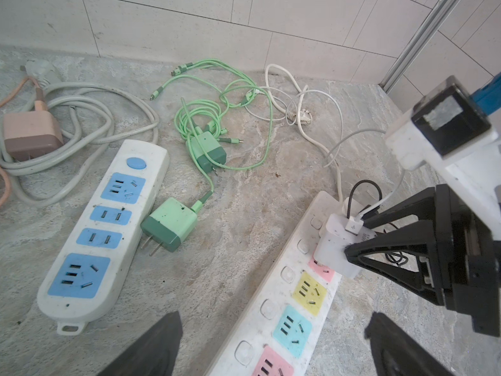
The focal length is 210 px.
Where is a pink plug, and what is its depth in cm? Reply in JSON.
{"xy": [31, 136], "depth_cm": 22.7}
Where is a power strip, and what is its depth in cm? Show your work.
Pixel: (296, 294)
Endpoints: (261, 283), (324, 322)
Span in pixels = √((324 - 261)² + (322 - 283)²) = 74 px
True span ≈ 7.7 cm
Distance from the camera = focal length × true span / span in pixels = 210 × 7.7 / 74 = 21.9 cm
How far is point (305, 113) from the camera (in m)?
0.436
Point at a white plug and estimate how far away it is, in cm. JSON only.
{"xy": [333, 246], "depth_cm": 23.8}
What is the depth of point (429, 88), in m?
0.637
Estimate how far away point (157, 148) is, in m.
0.271
